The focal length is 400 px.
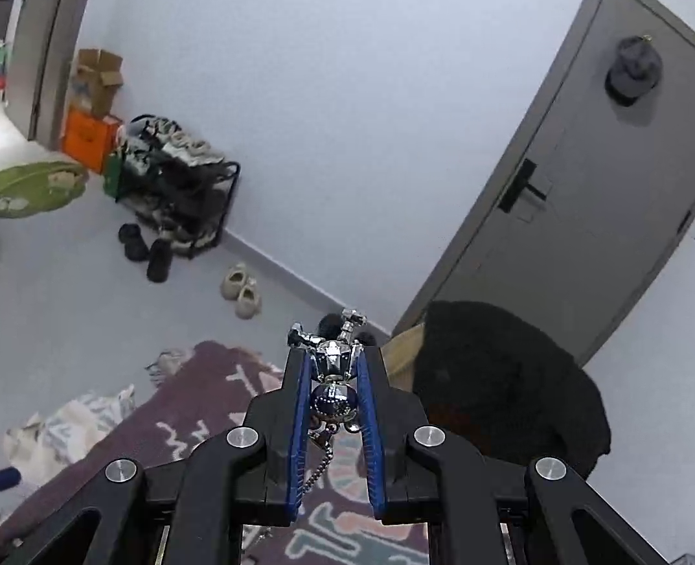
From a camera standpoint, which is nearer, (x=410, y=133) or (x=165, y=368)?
(x=165, y=368)

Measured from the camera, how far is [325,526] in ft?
1.438

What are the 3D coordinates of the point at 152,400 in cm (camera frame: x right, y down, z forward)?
(-25.2, 15.8, 46.2)

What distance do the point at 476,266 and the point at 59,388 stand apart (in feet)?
5.554

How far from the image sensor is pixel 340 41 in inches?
57.02

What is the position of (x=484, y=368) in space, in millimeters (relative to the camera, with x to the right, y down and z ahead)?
(249, 158, 684)

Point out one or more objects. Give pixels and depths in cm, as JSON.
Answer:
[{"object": "silvery pendant", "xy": [335, 364], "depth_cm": 12.0}]

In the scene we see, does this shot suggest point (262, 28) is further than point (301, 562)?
Yes

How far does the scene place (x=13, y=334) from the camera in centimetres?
107.0

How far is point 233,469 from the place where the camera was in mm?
70

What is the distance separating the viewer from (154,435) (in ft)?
1.403

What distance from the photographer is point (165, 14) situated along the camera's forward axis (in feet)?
5.251

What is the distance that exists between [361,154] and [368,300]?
0.693 m

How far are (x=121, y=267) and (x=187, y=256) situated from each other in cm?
35.5

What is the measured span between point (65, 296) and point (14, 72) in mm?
2085

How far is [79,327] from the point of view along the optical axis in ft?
4.162

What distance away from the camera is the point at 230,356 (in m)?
0.573

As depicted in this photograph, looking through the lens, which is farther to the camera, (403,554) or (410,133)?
(410,133)
